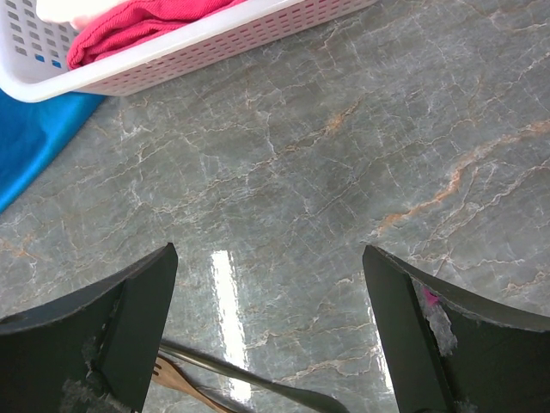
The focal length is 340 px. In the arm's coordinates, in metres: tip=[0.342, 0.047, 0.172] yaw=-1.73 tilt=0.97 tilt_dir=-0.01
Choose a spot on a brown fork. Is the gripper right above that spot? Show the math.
Brown fork: pixel (168, 376)
Where the gripper would land: (308, 245)
Offset right in the image ~ -0.135 m
Offset up in the image ~ -0.125 m
Image right, in the arm's axes = (cos(yaw), sin(yaw)) = (cos(-1.73), sin(-1.73)) = (-0.159, -0.987)
Image up, in the arm's axes = (-sin(yaw), cos(yaw)) = (0.987, -0.159)
Move = offset right * image right + offset up * image up = -0.135 * (-0.159, -0.987) + (-0.125) * (0.987, -0.159) = (-0.102, 0.153) m
New position = tip + move = (0.342, 0.047) + (-0.102, 0.153) = (0.240, 0.200) m
Distance to move = sqrt((-0.102)**2 + 0.153**2) = 0.184 m
Lined up (within 0.02 m)? 0.184 >= 0.02, so no
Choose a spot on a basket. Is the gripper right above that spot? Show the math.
Basket: pixel (35, 75)
Where the gripper would land: (308, 245)
Offset right in the image ~ -0.206 m
Offset up in the image ~ 0.138 m
Image right, in the arm's axes = (cos(yaw), sin(yaw)) = (cos(-1.73), sin(-1.73)) = (-0.159, -0.987)
Image up, in the arm's axes = (-sin(yaw), cos(yaw)) = (0.987, -0.159)
Move = offset right * image right + offset up * image up = -0.206 * (-0.159, -0.987) + 0.138 * (0.987, -0.159) = (0.169, 0.181) m
New position = tip + move = (0.342, 0.047) + (0.169, 0.181) = (0.511, 0.228) m
Distance to move = sqrt(0.169**2 + 0.181**2) = 0.248 m
Lined up (within 0.02 m)? 0.248 >= 0.02, so no
